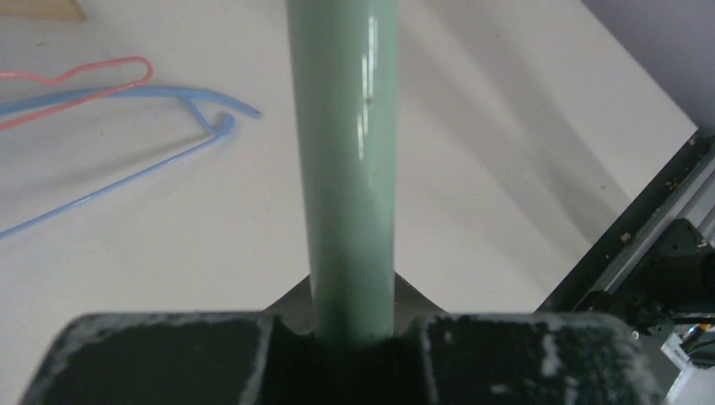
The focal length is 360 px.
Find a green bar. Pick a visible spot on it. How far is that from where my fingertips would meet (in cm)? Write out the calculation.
Where the fingertips would meet: pixel (355, 247), depth ~ 14.9 cm
Green bar: pixel (343, 29), depth ~ 4.8 cm
Ahead = object depth - fingertip depth = 4.8 - 14.9 = -10.1 cm
Right of the fingertips ~ -0.1 cm
Down from the fingertips ~ -4.1 cm
Straight-line distance = sqrt(ahead**2 + right**2 + down**2) = sqrt((-10.1)**2 + (-0.1)**2 + (-4.1)**2) = 10.9 cm
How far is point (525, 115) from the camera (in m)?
0.465
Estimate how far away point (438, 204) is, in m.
0.402
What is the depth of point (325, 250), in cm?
6.1
